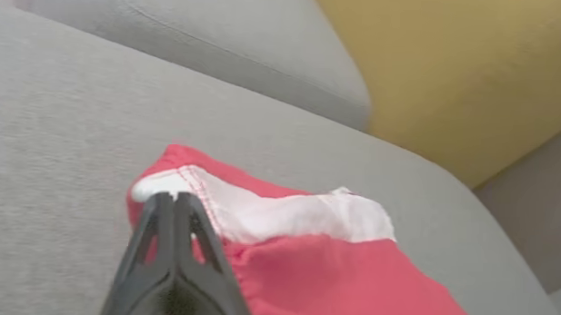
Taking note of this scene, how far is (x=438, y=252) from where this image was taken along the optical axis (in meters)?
0.506

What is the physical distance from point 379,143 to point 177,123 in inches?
13.59

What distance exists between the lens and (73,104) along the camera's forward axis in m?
0.295

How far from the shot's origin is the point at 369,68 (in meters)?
0.970

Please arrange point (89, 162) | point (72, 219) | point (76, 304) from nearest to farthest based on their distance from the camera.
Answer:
point (76, 304) < point (72, 219) < point (89, 162)

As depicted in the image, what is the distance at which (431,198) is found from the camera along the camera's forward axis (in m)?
0.605

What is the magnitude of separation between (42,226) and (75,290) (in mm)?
40

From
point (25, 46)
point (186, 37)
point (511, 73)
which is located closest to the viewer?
point (25, 46)

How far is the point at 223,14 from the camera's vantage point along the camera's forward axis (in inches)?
25.92

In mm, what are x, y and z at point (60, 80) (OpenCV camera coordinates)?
(-162, -59, 307)

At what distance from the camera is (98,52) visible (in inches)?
14.67

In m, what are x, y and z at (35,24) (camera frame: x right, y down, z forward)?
(-0.204, -0.114, 0.343)

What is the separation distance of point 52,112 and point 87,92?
0.148 ft

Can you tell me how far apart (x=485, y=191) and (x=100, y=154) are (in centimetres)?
98.5

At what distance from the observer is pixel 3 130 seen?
240 millimetres

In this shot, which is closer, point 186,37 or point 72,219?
point 72,219

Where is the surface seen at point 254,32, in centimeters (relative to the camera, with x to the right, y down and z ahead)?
(-4.1, -19.1, 69.1)

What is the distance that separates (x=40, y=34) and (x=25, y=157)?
0.152 m

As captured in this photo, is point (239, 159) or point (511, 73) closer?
point (239, 159)

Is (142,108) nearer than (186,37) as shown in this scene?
Yes

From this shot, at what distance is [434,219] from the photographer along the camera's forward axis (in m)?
0.562

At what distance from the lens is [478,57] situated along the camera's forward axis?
0.828 m

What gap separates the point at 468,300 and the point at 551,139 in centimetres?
66.5
